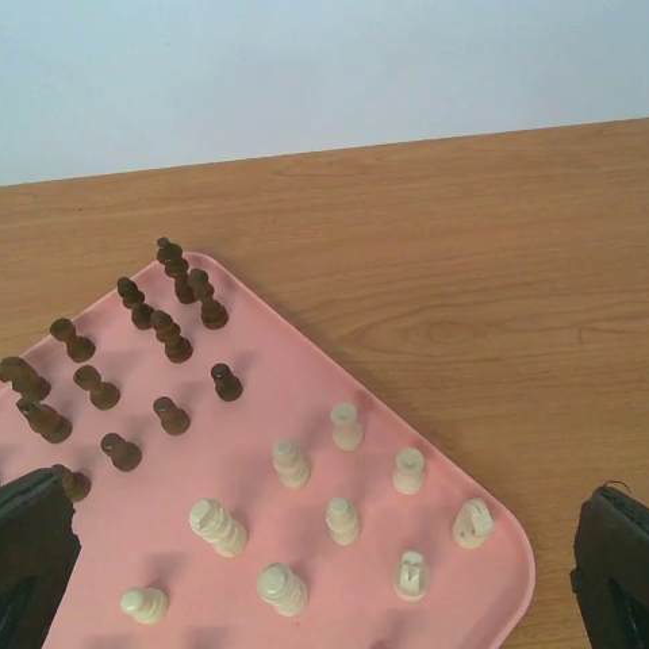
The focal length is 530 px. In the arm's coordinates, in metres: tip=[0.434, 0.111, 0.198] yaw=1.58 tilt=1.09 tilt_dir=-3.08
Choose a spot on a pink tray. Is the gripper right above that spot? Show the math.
Pink tray: at (283, 386)
Where the gripper would land: (372, 631)
Offset right in the picture ≈ -0.048 m
Offset up in the picture ≈ 0.130 m
Picture right, in the arm's axes = (cos(yaw), sin(yaw)) = (cos(1.58), sin(1.58)) = (-0.009, 1.000)
Picture up, in the arm's axes = (-sin(yaw), cos(yaw)) = (-1.000, -0.009)
Move = offset right · picture right + offset up · picture up = -0.048 · (-0.009, 1.000) + 0.130 · (-1.000, -0.009) = (-0.130, -0.049) m
Target = tip + move = (0.434, 0.111) + (-0.130, -0.049) = (0.304, 0.062) m
Distance to move = √((-0.130)² + (-0.049)²) = 0.139 m
Lined up (within 0.02 m)? 0.139 ≥ 0.02, so no
